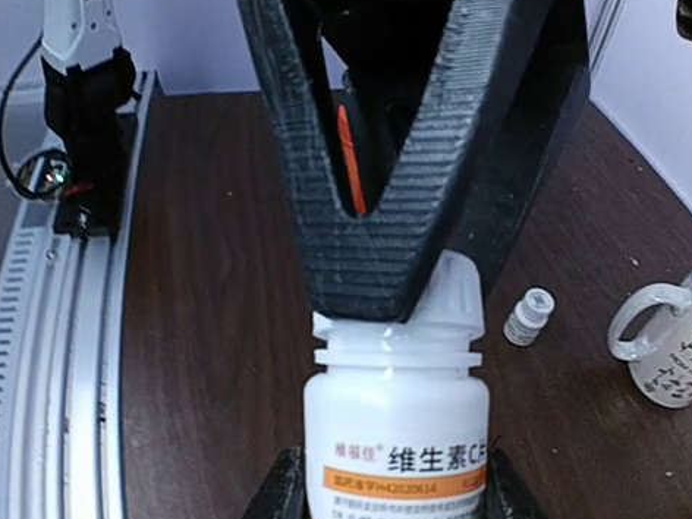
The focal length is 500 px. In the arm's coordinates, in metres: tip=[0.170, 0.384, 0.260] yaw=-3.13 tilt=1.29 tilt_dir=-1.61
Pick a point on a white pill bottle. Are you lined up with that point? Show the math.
White pill bottle: at (395, 403)
Going straight down, the gripper lands at: (398, 475)
Error right in the picture ≈ -0.006 m
Error up in the picture ≈ -0.002 m
Picture right, in the arm's axes = (cos(yaw), sin(yaw)) = (cos(-3.13), sin(-3.13)) = (-1.000, -0.012)
Picture up, in the arm's axes = (-sin(yaw), cos(yaw)) = (0.012, -1.000)
Move = error right · picture right + error up · picture up = -0.006 · (-1.000, -0.012) + (-0.002) · (0.012, -1.000) = (0.006, 0.002) m
Goal = tip + move = (0.170, 0.384) + (0.006, 0.002) = (0.176, 0.386) m
Distance to move = √(0.006² + 0.002²) = 0.006 m
Lined up (within 0.02 m)? 0.006 < 0.02, so yes
